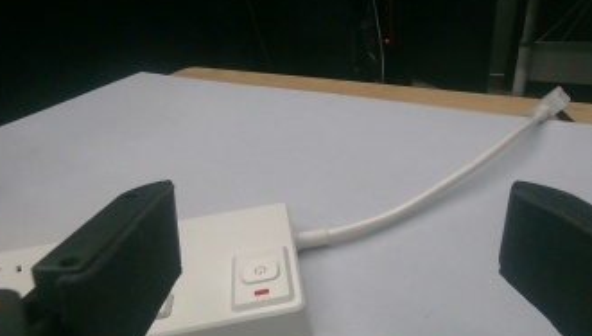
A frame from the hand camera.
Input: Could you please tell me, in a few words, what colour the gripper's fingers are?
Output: Black or dark grey
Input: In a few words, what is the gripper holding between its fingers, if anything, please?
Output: Nothing; it's open
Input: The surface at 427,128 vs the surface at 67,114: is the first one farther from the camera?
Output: no
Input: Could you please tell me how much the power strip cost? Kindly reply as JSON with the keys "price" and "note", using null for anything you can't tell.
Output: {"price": null, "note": "The photo doesn't show what the power strip cost, so I can't tell."}
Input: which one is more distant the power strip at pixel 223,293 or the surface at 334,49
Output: the surface at 334,49
